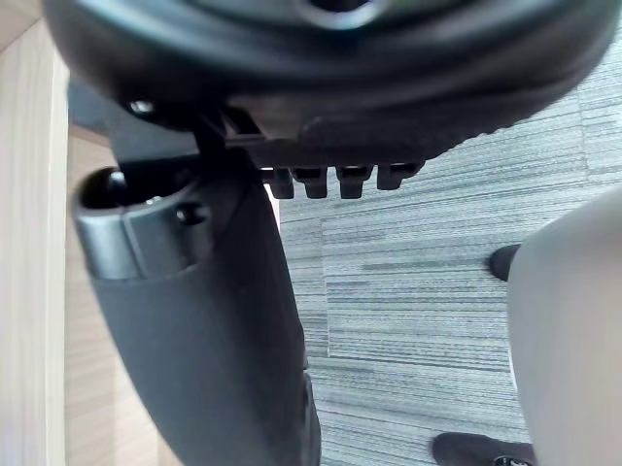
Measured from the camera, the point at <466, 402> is 0.54 metres away.
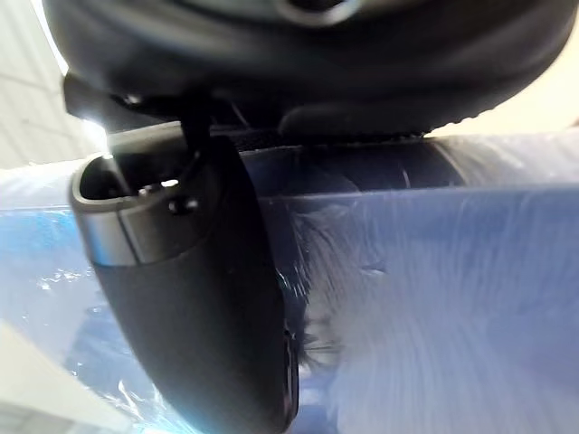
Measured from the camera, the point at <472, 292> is 0.08 metres away.
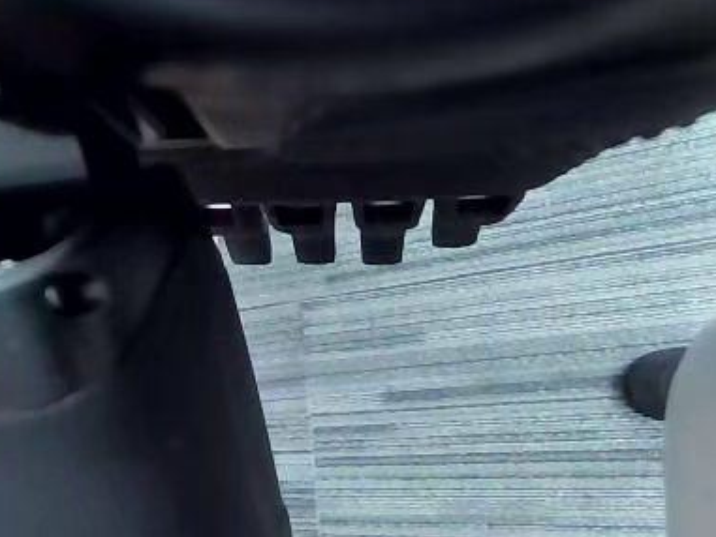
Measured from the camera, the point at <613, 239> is 0.58 metres away.
